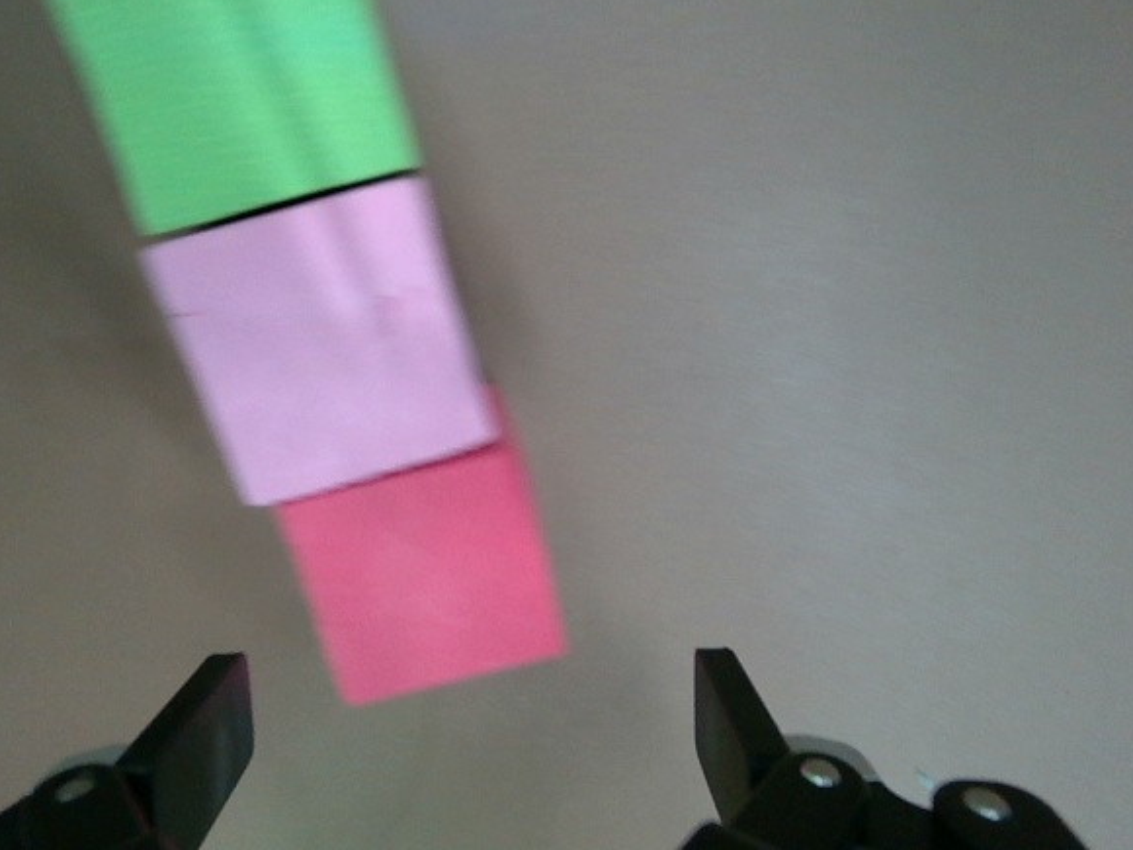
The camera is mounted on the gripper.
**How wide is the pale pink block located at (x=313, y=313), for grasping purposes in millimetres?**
Maybe 62 mm.

